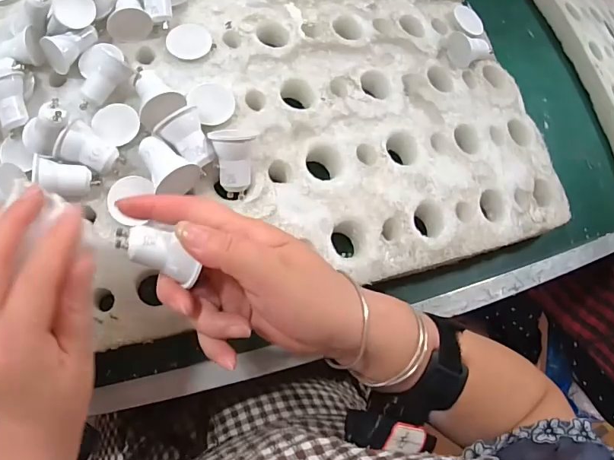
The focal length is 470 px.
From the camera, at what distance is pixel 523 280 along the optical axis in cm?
41.2

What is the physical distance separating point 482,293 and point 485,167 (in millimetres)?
108

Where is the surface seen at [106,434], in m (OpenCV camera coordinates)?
(-0.202, 0.215, 0.421)

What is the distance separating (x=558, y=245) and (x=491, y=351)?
195 mm

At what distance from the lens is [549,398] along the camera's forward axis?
312 mm

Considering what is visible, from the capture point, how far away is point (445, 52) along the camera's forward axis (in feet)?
1.386

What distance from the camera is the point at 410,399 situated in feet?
0.940

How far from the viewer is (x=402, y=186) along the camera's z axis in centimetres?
35.4

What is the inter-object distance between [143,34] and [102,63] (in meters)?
0.050

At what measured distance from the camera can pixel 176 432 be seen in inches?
14.39

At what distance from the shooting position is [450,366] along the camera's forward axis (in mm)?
285

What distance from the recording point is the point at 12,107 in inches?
10.78

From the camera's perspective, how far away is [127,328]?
28.1 cm

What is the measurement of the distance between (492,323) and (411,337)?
700 millimetres

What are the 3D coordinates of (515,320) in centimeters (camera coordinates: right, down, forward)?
(39.6, 14.8, 79.5)

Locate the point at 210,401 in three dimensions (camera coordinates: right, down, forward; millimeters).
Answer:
(-81, 150, 383)
